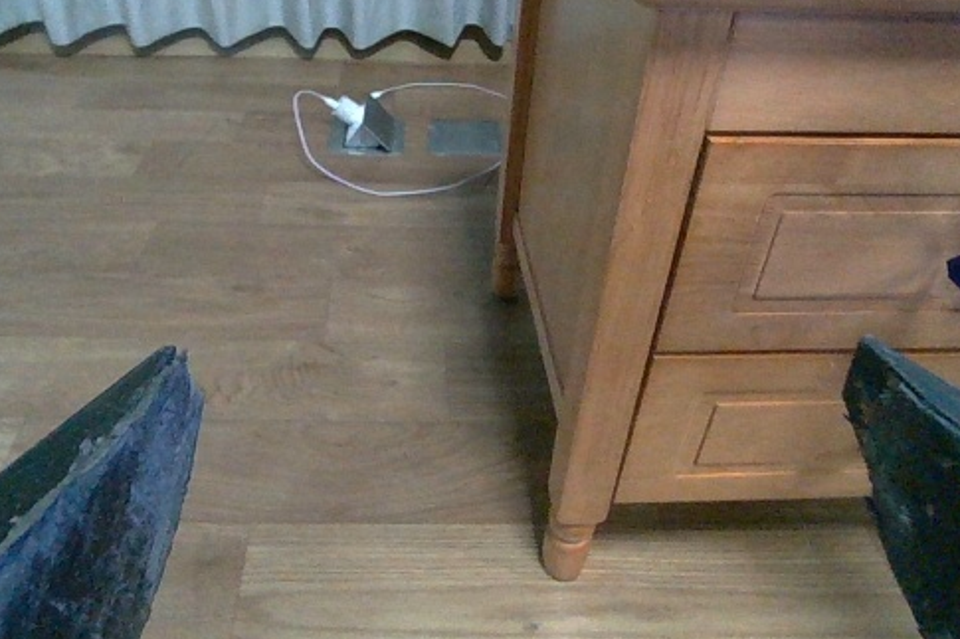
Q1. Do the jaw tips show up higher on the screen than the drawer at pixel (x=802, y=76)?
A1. No

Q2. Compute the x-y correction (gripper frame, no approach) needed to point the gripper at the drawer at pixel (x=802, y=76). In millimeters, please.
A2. Right by 168 mm; down by 62 mm

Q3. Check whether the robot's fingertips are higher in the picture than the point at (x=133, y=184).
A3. No

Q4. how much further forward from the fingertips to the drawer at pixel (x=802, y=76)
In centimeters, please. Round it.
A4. 28 cm

